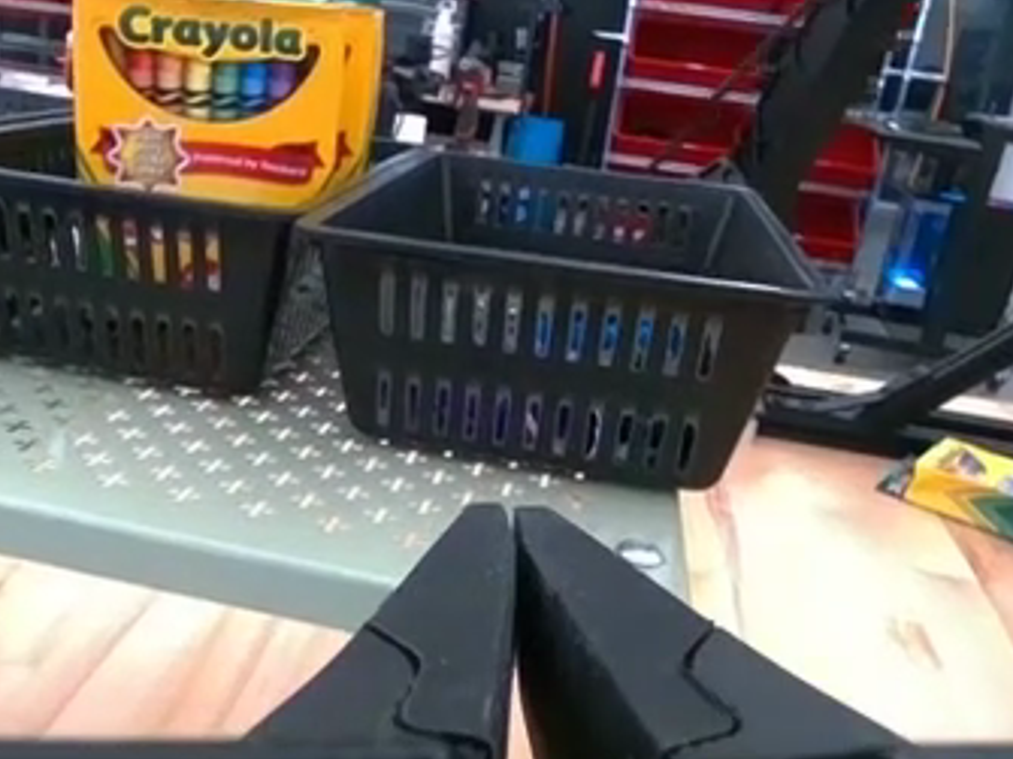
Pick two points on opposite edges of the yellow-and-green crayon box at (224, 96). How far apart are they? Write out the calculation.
Physical span ≈ 7.9 cm
Opposite edges: (75, 81), (358, 110)
Span in pixels = √((358 - 75)² + (110 - 81)²) = 284 px
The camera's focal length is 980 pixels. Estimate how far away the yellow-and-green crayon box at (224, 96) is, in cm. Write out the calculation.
Distance from the camera = focal length × physical span / span in pixels = 980 × 7.9 / 284 = 27.3 cm
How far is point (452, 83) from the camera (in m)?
2.739
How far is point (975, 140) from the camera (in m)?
3.439
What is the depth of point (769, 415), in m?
0.693
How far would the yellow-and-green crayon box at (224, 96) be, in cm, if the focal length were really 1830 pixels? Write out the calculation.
Distance from the camera = focal length × physical span / span in pixels = 1830 × 7.9 / 284 = 50.9 cm
